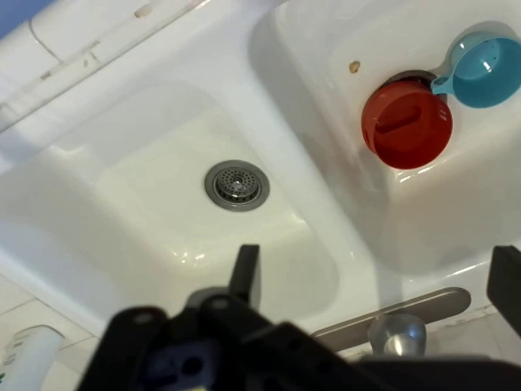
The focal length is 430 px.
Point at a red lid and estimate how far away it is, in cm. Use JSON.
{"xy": [406, 126], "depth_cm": 66.4}
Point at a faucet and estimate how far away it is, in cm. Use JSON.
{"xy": [398, 337], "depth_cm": 40.2}
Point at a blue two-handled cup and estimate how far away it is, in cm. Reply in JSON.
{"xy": [492, 72], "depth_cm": 59.8}
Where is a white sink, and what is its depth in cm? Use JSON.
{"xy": [301, 151], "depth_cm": 51.0}
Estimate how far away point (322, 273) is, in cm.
70.7
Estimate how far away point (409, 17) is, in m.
0.56
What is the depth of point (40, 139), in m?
0.45
